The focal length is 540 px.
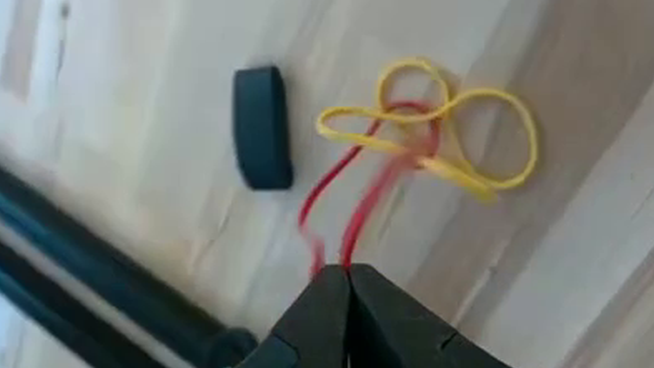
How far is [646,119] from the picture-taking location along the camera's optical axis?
19.0 cm

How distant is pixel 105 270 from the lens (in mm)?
302

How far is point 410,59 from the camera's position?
0.713 feet

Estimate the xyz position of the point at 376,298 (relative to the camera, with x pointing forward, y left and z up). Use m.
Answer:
(0.087, -0.008, -0.019)

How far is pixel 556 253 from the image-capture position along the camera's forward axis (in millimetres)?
213

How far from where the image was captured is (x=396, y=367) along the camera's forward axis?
6.9 cm

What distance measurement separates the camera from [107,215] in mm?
310

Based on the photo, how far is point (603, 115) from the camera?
196 mm

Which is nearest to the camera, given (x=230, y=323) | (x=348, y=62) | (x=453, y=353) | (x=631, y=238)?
(x=453, y=353)

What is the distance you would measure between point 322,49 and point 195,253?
0.430 ft

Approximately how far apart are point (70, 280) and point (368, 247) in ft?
0.632

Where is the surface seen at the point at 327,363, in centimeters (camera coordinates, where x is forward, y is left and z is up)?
(6.5, 0.0, -2.2)

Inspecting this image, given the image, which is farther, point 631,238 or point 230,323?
point 230,323

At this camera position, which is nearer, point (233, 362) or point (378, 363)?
point (378, 363)

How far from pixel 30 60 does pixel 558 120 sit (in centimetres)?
27.9

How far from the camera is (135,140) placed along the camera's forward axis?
286 millimetres

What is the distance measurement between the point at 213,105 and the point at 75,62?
0.092 metres

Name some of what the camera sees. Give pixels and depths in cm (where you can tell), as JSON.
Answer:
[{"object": "small black block", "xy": [262, 127], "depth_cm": 23.7}, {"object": "red rubber band", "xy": [338, 210]}]
